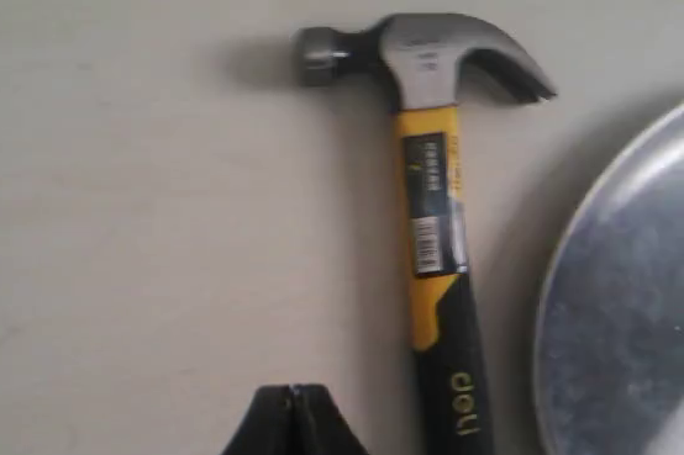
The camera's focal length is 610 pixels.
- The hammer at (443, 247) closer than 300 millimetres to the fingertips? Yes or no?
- yes
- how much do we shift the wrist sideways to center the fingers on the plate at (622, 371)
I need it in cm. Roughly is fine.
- right: 16 centimetres
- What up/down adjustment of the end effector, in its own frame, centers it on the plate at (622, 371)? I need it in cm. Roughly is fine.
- down: 8 centimetres
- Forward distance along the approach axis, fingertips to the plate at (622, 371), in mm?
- 158 millimetres
